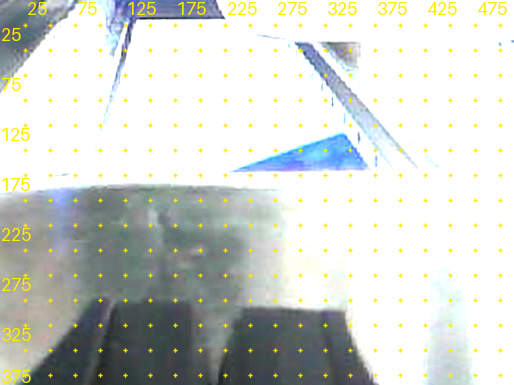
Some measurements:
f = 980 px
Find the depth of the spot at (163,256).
approx. 190 mm
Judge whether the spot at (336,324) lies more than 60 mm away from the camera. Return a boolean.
true
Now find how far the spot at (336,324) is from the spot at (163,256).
approx. 83 mm
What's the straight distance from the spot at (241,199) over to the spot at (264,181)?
approx. 8 mm
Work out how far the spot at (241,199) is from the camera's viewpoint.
approx. 186 mm
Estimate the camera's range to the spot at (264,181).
approx. 180 mm
